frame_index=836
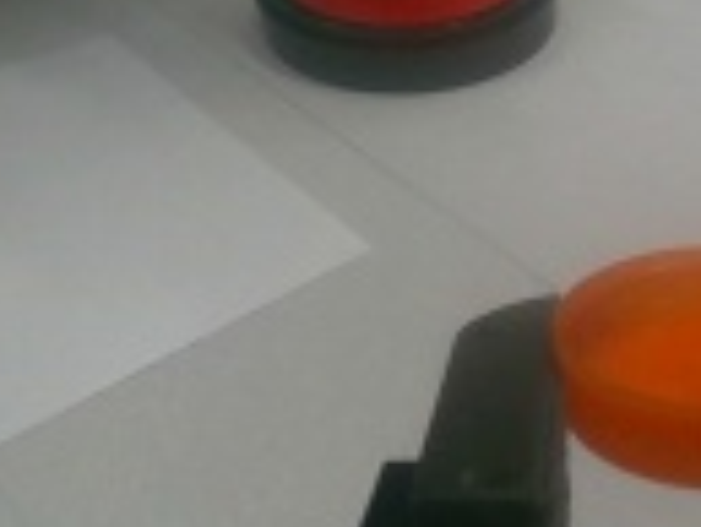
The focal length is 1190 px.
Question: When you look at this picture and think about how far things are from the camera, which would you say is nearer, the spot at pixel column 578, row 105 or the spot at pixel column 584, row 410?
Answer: spot at pixel column 584, row 410

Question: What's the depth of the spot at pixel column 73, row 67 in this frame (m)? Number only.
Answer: 0.282

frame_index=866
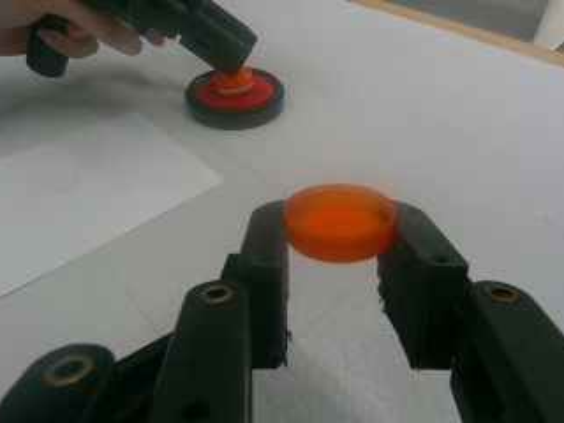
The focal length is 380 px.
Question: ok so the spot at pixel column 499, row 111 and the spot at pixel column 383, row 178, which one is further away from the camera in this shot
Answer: spot at pixel column 499, row 111

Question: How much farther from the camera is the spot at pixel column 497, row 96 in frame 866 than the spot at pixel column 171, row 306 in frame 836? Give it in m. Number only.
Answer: 0.073

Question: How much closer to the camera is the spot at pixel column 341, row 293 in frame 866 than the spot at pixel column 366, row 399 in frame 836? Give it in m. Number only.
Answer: 0.029

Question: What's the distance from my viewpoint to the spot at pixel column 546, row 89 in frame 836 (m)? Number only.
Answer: 0.258

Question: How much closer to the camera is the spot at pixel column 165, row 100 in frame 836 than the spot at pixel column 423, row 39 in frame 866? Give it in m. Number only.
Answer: 0.100

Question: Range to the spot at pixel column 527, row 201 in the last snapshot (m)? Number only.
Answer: 0.205

